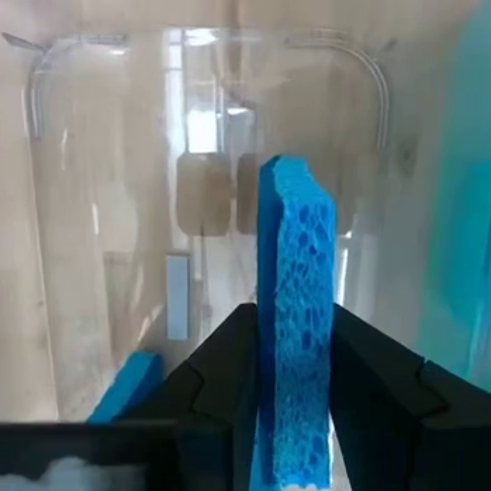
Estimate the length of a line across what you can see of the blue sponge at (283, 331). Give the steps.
Actual size ≈ 1.4 cm
Endpoints: (257, 331), (330, 332)
Size in pixels = sqrt((330 - 257)^2 + (332 - 331)^2) = 73 px
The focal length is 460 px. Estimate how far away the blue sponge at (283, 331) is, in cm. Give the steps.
Distance from the camera = focal length * actual size / size in pixels = 460 * 1.4 / 73 = 8.8 cm
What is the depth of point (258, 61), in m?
0.18
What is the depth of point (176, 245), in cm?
19.8
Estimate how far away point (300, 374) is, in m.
0.09
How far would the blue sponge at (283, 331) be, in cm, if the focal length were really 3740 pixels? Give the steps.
Distance from the camera = focal length * actual size / size in pixels = 3740 * 1.4 / 73 = 71.7 cm
